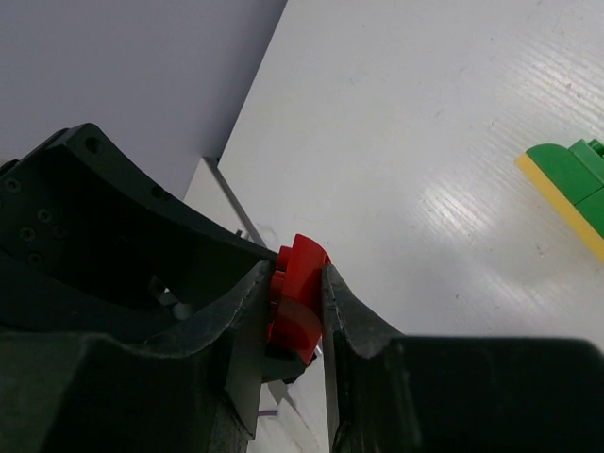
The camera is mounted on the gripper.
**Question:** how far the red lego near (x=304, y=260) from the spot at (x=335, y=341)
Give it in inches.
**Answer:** I get 2.7 inches.

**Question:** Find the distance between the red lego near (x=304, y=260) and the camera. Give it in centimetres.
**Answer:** I'd estimate 14.2 centimetres.

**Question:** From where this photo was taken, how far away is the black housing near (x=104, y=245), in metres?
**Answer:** Approximately 0.161 metres.

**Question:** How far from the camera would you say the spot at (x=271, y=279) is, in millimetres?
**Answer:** The depth is 137 millimetres.

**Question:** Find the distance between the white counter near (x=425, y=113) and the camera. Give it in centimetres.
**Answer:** It's 33.8 centimetres away.

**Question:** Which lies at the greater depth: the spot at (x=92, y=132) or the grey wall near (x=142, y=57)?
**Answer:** That's the grey wall near (x=142, y=57).

